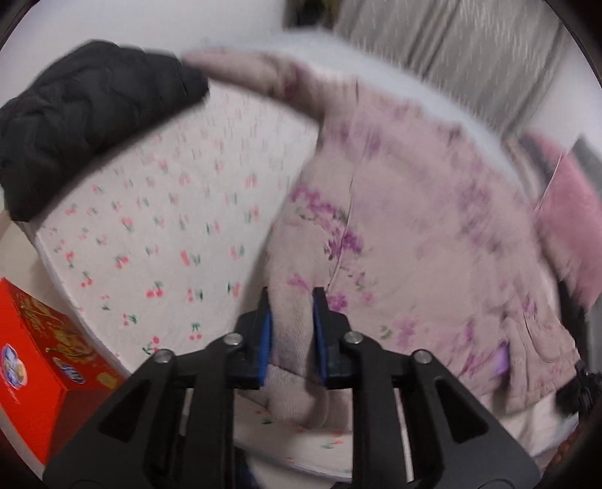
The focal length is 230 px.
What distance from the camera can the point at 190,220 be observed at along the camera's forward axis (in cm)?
19.4

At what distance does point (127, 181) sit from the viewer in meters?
0.197

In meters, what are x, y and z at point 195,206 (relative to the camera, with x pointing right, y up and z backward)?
(-0.093, 0.032, -0.203)

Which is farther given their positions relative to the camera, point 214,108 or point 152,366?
point 214,108

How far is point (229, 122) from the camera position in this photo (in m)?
0.289

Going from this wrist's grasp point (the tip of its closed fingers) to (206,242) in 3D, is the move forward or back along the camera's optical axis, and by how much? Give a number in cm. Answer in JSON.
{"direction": "forward", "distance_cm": 5.7}

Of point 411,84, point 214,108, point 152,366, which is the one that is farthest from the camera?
point 411,84

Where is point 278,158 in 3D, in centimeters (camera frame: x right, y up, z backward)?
(-1.8, 9.8, -26.7)

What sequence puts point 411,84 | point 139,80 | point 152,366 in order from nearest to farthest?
point 152,366
point 139,80
point 411,84

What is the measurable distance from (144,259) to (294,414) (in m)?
0.160

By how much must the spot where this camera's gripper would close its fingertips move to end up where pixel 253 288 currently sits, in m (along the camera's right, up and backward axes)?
(-0.031, -0.003, -0.046)

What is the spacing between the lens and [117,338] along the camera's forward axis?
0.122 m

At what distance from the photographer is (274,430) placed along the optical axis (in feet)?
0.392

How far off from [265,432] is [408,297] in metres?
0.158

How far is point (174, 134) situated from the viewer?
0.252m

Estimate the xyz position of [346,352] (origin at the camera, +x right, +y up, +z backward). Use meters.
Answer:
(0.019, -0.040, -0.074)

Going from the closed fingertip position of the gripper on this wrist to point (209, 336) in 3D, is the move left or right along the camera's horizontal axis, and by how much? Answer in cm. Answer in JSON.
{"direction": "left", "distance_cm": 6.0}

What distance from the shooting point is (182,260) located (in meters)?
0.172

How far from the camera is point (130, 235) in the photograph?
16.9 cm

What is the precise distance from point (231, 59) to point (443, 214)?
50.1cm

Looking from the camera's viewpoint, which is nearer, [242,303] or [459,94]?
[242,303]

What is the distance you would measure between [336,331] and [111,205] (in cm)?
23.1

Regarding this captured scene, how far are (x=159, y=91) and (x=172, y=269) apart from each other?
23.2cm

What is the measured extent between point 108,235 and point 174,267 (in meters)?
0.078

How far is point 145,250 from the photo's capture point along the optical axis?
0.547 ft

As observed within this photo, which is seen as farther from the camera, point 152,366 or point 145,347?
point 145,347

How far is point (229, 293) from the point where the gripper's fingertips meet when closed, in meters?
0.063
